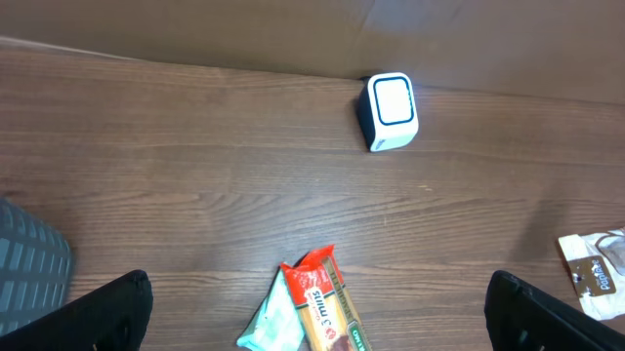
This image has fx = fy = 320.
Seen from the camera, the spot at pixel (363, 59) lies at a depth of 61.9cm.
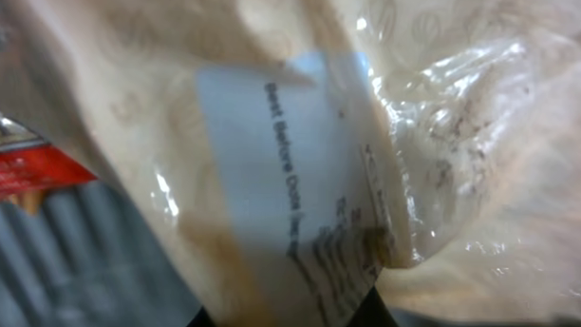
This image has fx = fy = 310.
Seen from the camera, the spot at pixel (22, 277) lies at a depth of 11.5cm.
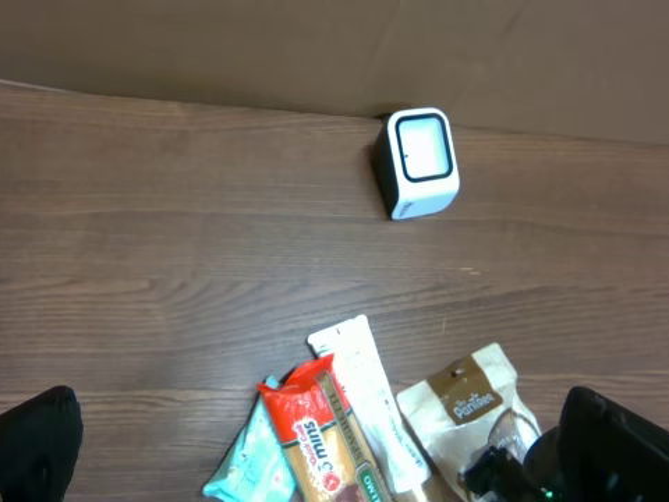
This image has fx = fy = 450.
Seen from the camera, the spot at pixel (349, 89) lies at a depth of 62.4cm.
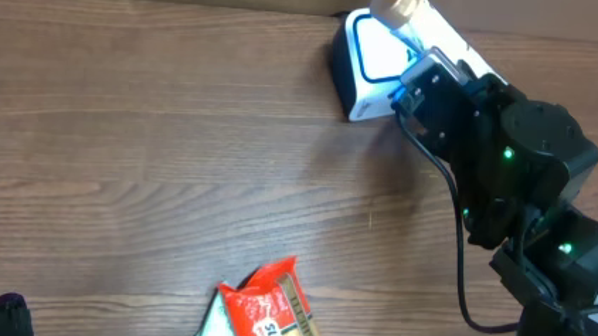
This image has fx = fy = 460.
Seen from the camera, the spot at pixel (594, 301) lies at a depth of 34.7cm.
